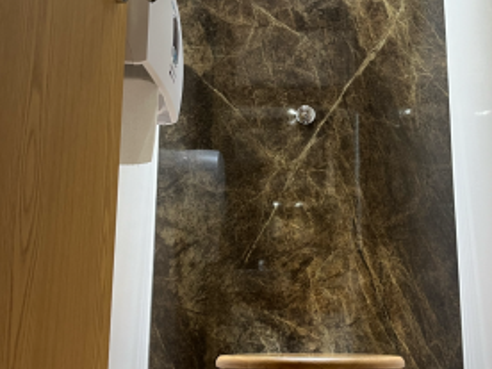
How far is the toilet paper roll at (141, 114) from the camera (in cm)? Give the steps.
Edge pixels: (142, 65), (137, 164)
Physical span ≈ 20.2 cm
Span in pixels = √((142 − 137)² + (164 − 65)²) = 99 px
Focal length ≈ 660 px
Distance = focal length × physical span ÷ span in pixels = 660 × 20.2 ÷ 99 = 134.7 cm
